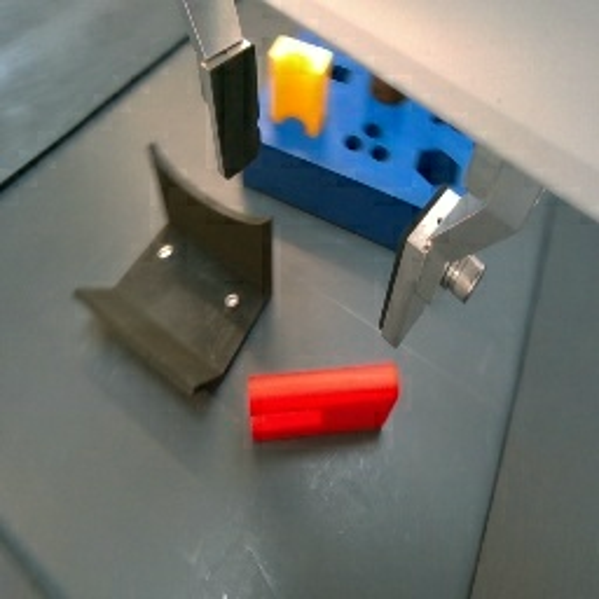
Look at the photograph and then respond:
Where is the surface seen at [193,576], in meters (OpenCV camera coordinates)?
(-0.065, 0.135, 0.235)

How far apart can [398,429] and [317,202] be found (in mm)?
178

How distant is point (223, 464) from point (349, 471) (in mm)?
93

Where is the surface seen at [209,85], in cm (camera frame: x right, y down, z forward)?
(-3.5, -6.7, 15.1)

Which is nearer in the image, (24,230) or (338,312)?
(338,312)

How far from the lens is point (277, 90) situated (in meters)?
0.34

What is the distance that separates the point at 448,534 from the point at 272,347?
6.51 inches

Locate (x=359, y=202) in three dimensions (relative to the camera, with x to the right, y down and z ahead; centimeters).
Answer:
(6.2, -6.8, 34.2)

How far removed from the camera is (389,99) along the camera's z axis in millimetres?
377

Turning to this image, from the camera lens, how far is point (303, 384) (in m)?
0.24

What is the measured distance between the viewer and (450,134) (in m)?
0.36

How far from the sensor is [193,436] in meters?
0.27

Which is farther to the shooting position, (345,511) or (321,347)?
(321,347)

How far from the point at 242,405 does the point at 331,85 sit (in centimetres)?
27.1

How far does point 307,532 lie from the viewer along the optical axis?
24.9 centimetres

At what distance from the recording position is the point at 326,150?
34.5 cm

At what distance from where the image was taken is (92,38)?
0.43 m

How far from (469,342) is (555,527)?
0.12 m

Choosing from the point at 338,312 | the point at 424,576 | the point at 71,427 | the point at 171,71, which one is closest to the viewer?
the point at 424,576

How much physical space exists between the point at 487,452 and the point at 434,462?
44 millimetres

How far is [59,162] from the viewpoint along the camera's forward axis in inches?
15.56

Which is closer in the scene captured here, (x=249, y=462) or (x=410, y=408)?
(x=249, y=462)

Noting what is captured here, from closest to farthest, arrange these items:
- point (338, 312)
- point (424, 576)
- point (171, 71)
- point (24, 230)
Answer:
point (424, 576)
point (338, 312)
point (24, 230)
point (171, 71)
